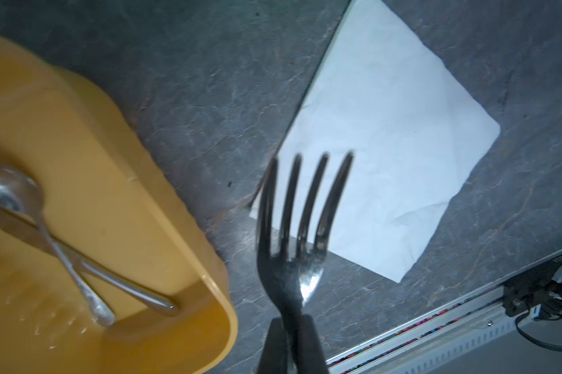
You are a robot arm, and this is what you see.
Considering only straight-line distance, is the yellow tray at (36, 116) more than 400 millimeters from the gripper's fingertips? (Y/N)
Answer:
N
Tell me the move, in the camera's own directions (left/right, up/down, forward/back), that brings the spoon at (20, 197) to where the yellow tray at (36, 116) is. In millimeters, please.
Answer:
right 22 millimeters / up 54 millimeters / back 9 millimeters
